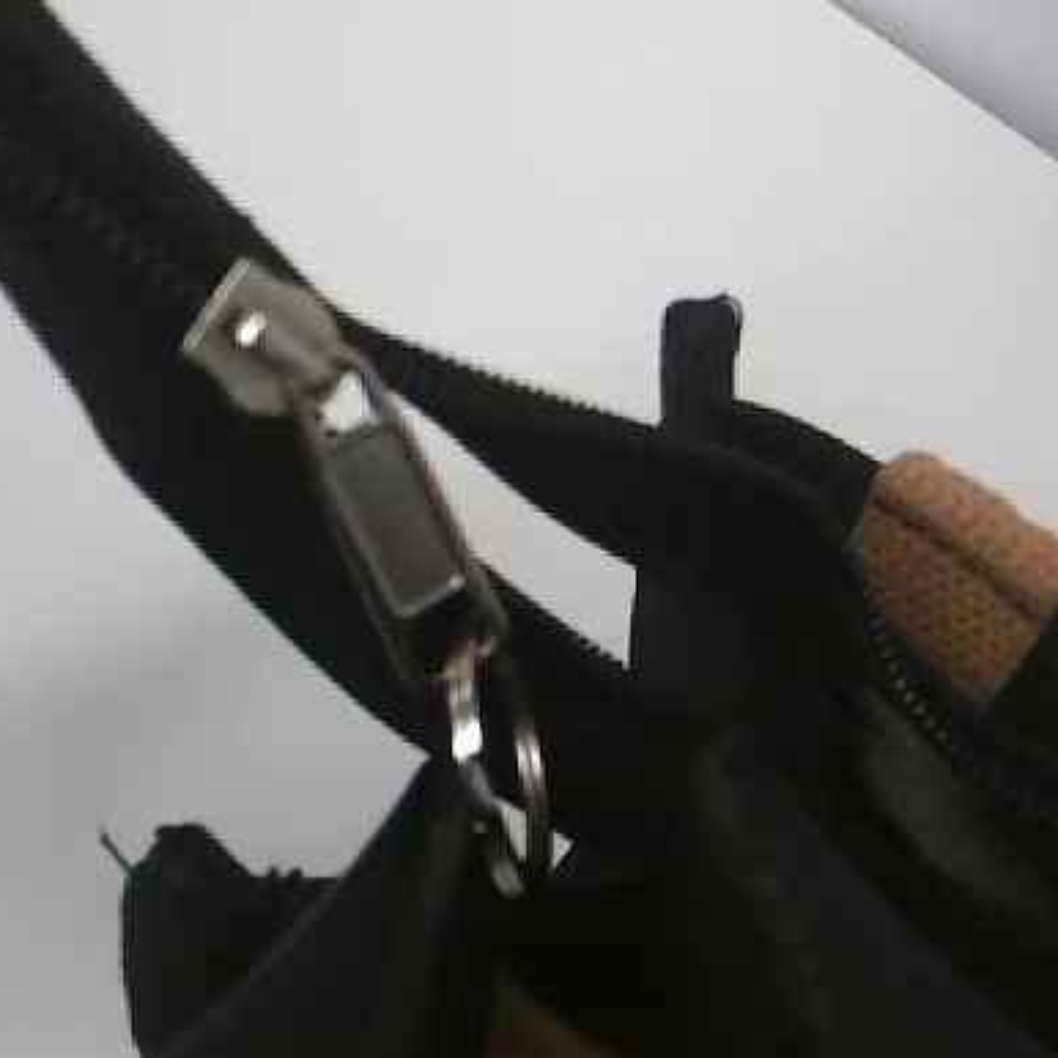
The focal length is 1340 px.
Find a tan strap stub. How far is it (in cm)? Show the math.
Location: (968, 579)
Endpoints: (875, 488), (1037, 636)
Apparent size = √((1037 − 875)² + (636 − 488)²) = 219 px
Physical size ≈ 2.7 cm
Depth = focal length × physical size ÷ apparent size = 1340 × 2.7 ÷ 219 = 16.5 cm
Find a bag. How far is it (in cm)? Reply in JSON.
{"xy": [938, 966], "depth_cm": 8.5}
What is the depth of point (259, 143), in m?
0.448
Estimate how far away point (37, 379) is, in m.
0.397
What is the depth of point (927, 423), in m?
0.383
